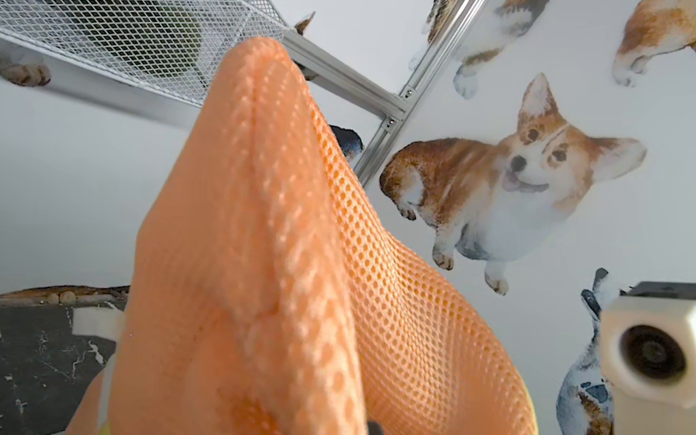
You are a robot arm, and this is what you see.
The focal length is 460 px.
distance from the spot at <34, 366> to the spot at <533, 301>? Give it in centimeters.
66.6 centimeters
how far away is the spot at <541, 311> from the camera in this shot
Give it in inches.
28.1 inches
